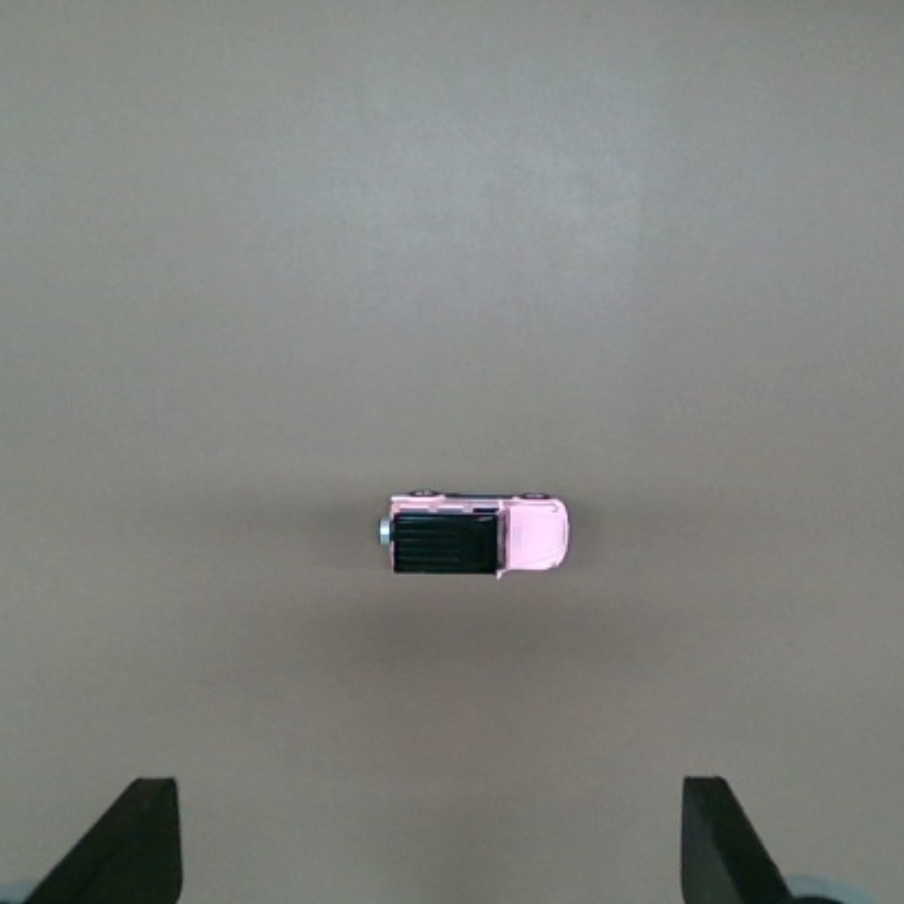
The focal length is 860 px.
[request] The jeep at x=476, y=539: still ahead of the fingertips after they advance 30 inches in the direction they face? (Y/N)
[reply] N
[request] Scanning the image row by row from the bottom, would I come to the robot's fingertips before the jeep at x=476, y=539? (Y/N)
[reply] Y
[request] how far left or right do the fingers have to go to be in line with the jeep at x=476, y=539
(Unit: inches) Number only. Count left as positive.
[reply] -0.1
